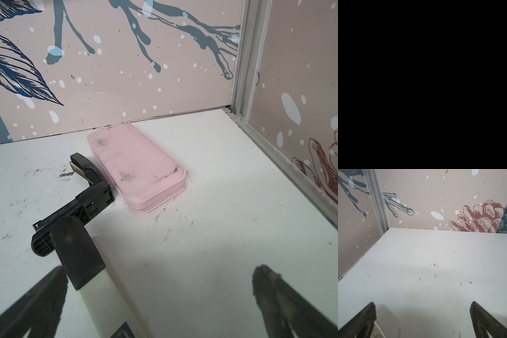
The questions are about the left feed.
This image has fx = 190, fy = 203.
- How far in front of the end effector tip, along its axis, is the black-capped white tube at (x=79, y=254) in cm?
- 4.7 centimeters.
- Should the jaws be shifted right to match up with the black-capped white tube at (x=79, y=254)?
- No.
